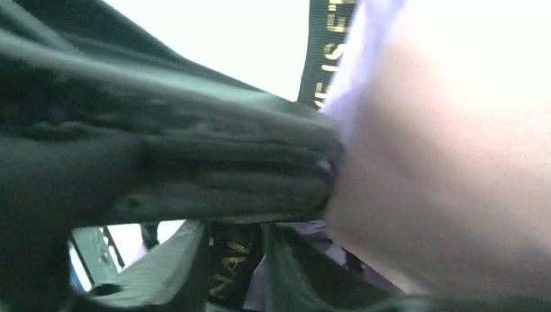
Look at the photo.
The camera is separated from pixel (112, 39) by 3 inches.
The camera is separated from pixel (358, 113) by 4 inches.
Pixel (267, 16) lies at roughly 7 inches from the camera.
Relative to the camera, pixel (186, 25) sits at a depth of 7 inches.
Comparing pixel (92, 24) with pixel (322, 257), the nearer to the camera is pixel (92, 24).
Pixel (282, 245) sits 4 inches from the camera.
The estimated distance from pixel (186, 25) to pixel (282, 245) is 5 inches.
